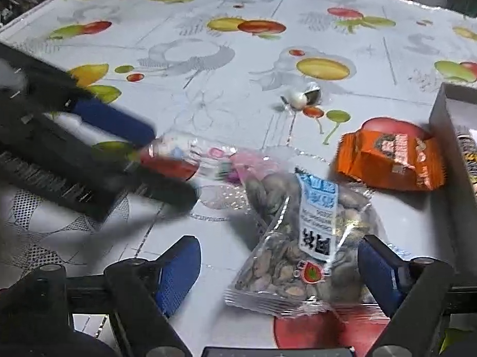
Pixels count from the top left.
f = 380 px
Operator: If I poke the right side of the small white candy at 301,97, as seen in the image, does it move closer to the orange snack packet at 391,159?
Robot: No
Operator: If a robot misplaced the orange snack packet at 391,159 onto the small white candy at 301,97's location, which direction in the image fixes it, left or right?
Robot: Right
